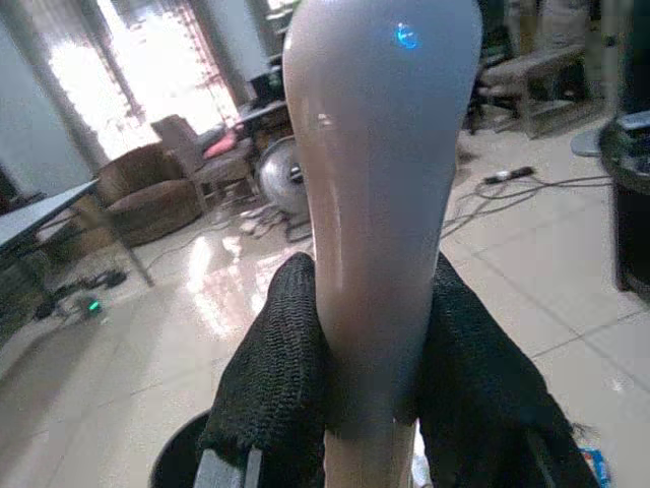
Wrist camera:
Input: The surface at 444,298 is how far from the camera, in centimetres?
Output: around 7.4 cm
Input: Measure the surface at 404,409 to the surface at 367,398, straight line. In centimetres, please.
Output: around 0.9 cm
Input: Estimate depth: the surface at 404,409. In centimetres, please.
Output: around 7.6 cm
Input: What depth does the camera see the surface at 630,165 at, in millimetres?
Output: around 952 mm
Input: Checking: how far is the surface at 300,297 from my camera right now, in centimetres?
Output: around 7.1 cm
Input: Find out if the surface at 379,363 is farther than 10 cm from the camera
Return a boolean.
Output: false
